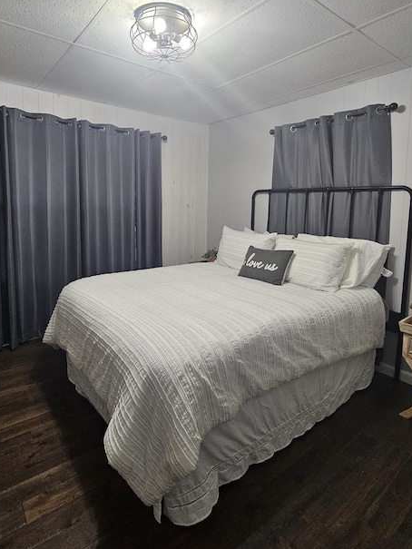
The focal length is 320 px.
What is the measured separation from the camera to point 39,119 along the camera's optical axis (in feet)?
9.05

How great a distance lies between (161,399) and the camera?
52.6 inches

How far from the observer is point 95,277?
2.58m

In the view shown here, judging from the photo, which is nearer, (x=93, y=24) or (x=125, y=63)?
(x=93, y=24)

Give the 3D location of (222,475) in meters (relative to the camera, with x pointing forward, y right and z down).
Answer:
(1.66, 0.07, 0.93)

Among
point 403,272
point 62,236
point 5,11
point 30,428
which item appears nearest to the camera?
point 5,11

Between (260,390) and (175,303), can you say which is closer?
(260,390)

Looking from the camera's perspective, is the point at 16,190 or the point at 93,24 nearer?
the point at 93,24

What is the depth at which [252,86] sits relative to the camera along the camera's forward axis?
2.69m

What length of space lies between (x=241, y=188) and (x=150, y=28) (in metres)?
2.33

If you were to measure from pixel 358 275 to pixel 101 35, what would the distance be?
95.6 inches

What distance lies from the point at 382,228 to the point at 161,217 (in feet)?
7.56

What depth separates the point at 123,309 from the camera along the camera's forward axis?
6.11 feet

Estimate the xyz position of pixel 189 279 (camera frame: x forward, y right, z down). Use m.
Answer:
(2.64, -0.14, 0.02)

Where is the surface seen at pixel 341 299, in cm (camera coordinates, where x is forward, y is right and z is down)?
(220, 89, 15)

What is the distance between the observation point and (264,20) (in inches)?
65.8

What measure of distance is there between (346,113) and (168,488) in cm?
292

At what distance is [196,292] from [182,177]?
2.21 meters

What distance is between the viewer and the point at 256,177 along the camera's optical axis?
3.56 metres

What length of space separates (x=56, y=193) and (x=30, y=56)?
123 cm

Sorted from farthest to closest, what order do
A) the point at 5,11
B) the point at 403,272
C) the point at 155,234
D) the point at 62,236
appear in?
the point at 155,234
the point at 62,236
the point at 403,272
the point at 5,11

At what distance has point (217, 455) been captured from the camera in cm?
160

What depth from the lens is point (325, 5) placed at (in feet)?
5.10
